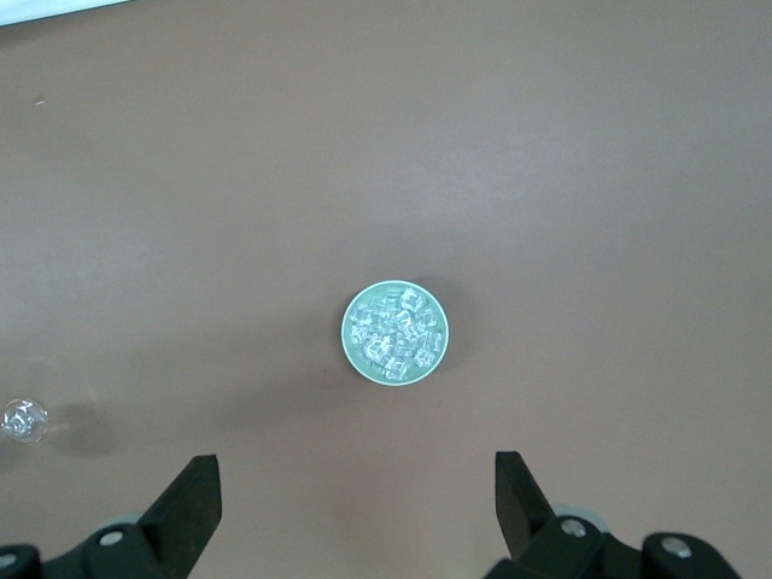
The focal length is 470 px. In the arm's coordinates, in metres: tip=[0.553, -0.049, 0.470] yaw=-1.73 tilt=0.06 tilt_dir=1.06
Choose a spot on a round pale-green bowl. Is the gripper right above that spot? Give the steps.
Round pale-green bowl: at (351, 343)
Spot straight below the gripper: (397, 305)
Gap right in the picture ≈ -0.060 m
Gap up in the picture ≈ -0.047 m
Picture right, in the arm's axes = (cos(yaw), sin(yaw)) = (cos(-1.73), sin(-1.73)) = (-0.159, -0.987)
Picture up, in the arm's axes = (-sin(yaw), cos(yaw)) = (0.987, -0.159)
Move = gap right · picture right + gap up · picture up = -0.060 · (-0.159, -0.987) + (-0.047) · (0.987, -0.159) = (-0.037, 0.067) m
Target = tip + move = (0.553, -0.049) + (-0.037, 0.067) = (0.516, 0.018) m
Distance to move = √((-0.037)² + 0.067²) = 0.077 m
Lined up (within 0.02 m)? 0.077 ≥ 0.02, so no
